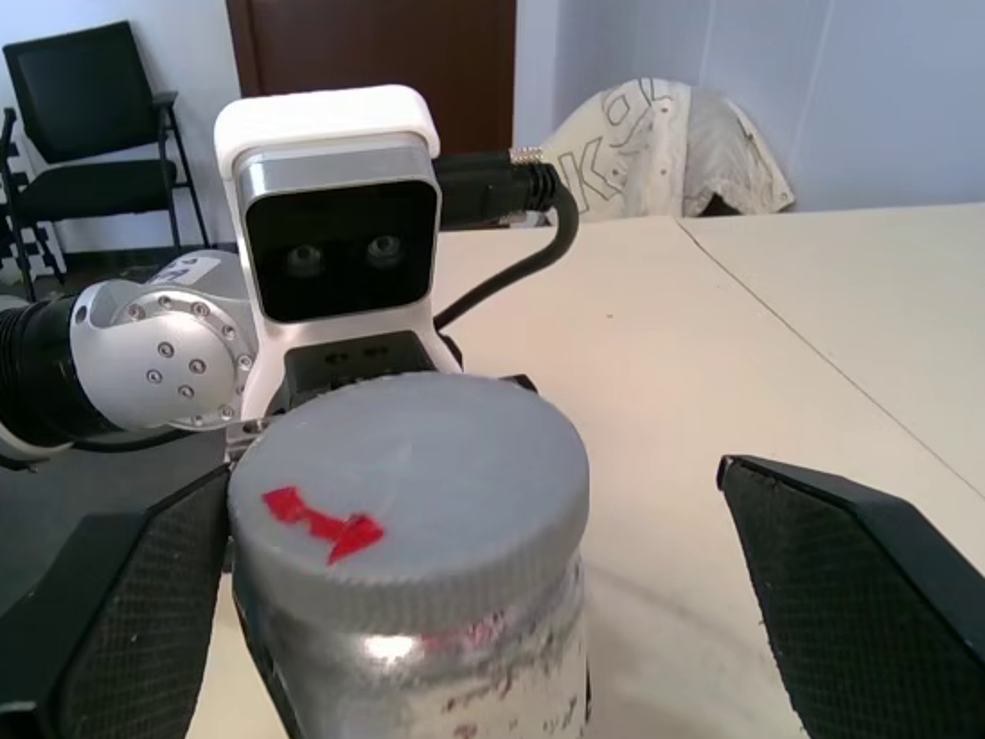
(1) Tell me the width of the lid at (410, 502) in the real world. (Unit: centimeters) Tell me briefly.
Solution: About 4.6 centimetres.
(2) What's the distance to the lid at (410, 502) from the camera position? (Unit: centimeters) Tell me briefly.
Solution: The camera is 8.9 centimetres from the lid at (410, 502).
